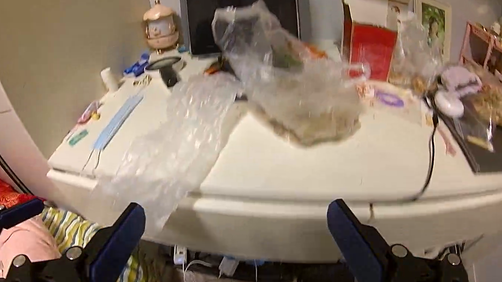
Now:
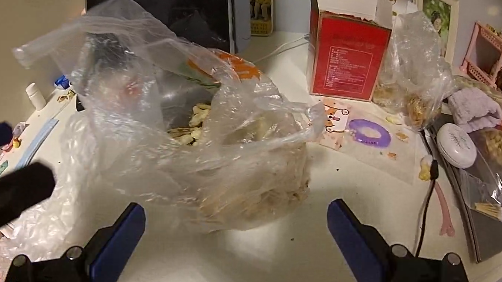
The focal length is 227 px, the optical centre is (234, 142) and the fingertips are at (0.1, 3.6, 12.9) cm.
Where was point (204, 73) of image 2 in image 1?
[295, 53]
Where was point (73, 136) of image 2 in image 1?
[187, 95]
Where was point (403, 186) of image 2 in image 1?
[416, 128]
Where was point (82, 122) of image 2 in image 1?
[195, 85]
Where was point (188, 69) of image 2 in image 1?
[286, 49]
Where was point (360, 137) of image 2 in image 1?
[384, 101]
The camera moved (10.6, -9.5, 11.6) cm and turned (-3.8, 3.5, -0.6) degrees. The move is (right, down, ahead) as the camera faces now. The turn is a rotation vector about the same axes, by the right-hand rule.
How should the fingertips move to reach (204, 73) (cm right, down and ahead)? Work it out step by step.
In image 1: (295, 53)
Lens distortion: too large to triangulate
Estimated depth ≈ 21.2 cm
Right of the camera ≈ -3.0 cm
Down from the camera ≈ -6.8 cm
From the fingertips = (right, down, depth) - fingertips = (-3.0, -6.8, 21.2) - (0.1, 3.6, 12.9) = (-3.1, -10.4, 8.3) cm
Between the fingers? no
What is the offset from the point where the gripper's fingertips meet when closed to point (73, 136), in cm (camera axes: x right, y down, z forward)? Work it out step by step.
In image 1: (187, 95)
Lens distortion: too large to triangulate
Estimated depth ≈ 22.5 cm
Right of the camera ≈ -19.6 cm
Down from the camera ≈ -0.8 cm
From the fingertips = (right, down, depth) - fingertips = (-19.6, -0.8, 22.5) - (0.1, 3.6, 12.9) = (-19.7, -4.4, 9.6) cm
Between the fingers? no
